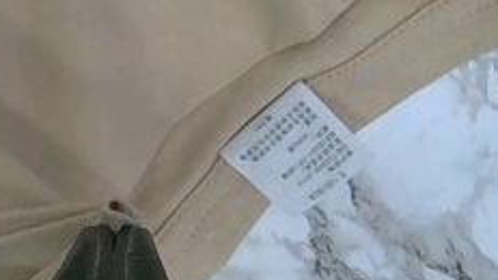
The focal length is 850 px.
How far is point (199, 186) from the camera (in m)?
0.240
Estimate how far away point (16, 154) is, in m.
0.228
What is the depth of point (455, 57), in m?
0.242
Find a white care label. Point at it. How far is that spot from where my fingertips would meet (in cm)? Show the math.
Where the fingertips would meet: pixel (118, 247), depth ≈ 14.9 cm
White care label: pixel (294, 145), depth ≈ 23.6 cm
Ahead = object depth - fingertip depth = 23.6 - 14.9 = 8.7 cm
Right of the fingertips ≈ 4.6 cm
Down from the fingertips ≈ -1.7 cm
Distance = √(ahead² + right² + down²) = √(8.7² + 4.6² + (-1.7)²) = 10.0 cm
